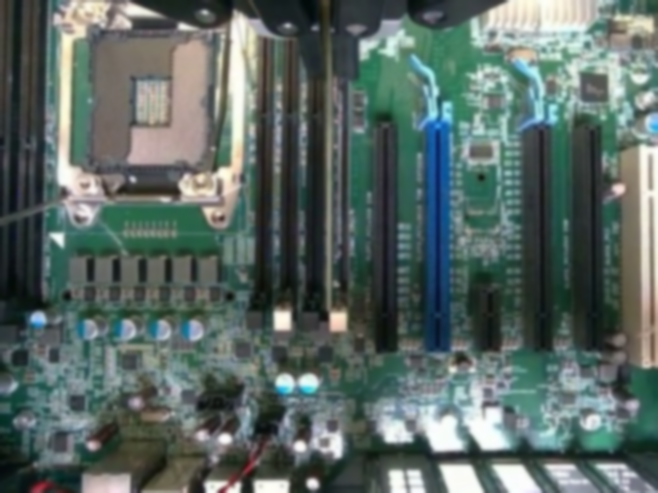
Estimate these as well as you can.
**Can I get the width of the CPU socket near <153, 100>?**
5.0 cm

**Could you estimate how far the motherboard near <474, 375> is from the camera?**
19.0 cm

